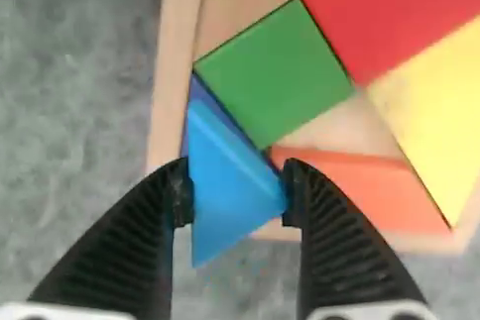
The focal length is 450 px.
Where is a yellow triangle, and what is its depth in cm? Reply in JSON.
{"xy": [460, 113], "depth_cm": 14.6}
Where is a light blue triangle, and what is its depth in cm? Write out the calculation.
Position in the image: (219, 158)
Endpoints: (193, 183), (279, 180)
Size in the image = √((279 - 193)² + (183 - 180)²) = 86 px
Physical size ≈ 2.3 cm
Distance = focal length · physical size / size in the image = 450 · 2.3 / 86 = 12.0 cm
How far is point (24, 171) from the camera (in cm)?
14.7
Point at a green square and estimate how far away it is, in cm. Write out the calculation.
Position in the image: (272, 72)
Endpoints: (225, 109), (326, 43)
Size in the image = √((326 - 225)² + (109 - 43)²) = 121 px
Physical size ≈ 3.6 cm
Distance = focal length · physical size / size in the image = 450 · 3.6 / 121 = 13.4 cm
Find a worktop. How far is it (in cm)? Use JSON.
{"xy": [45, 13], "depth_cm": 12.6}
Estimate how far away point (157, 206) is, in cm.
10.5
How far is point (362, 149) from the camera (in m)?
0.153
